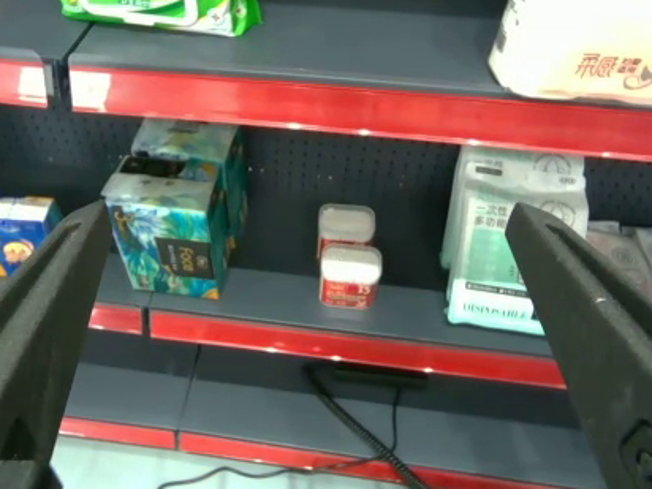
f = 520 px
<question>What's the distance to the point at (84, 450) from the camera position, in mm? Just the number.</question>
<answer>975</answer>
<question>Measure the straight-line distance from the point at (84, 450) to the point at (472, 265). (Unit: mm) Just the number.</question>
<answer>803</answer>
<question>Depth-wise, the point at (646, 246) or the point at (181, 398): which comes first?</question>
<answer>point at (646, 246)</answer>
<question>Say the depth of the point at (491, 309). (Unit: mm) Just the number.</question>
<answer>744</answer>
